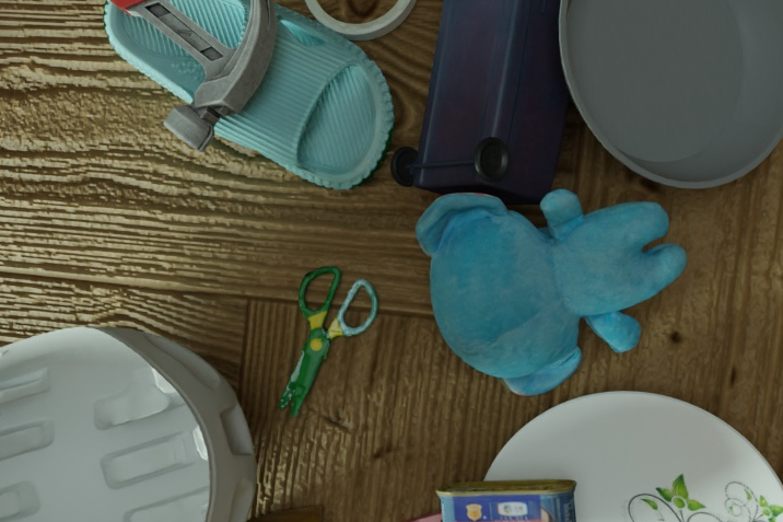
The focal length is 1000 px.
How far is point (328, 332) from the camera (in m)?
0.801
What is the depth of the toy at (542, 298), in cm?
72.4
